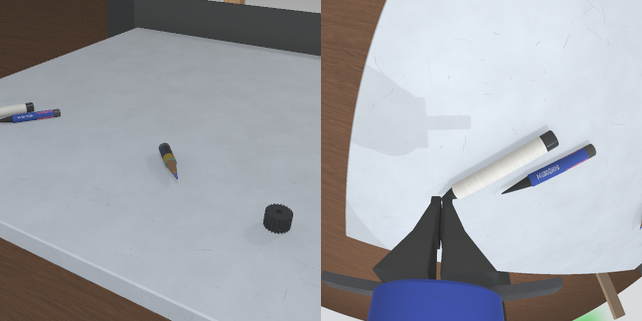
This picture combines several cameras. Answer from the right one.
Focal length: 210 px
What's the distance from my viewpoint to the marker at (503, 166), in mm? 196 mm
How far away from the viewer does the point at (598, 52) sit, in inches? 6.3 in
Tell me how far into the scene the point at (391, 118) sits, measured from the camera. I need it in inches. 6.8 in
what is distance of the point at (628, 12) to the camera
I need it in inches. 5.4 in
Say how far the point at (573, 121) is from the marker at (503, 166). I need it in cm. 8.8 cm
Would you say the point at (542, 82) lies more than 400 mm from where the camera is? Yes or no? No
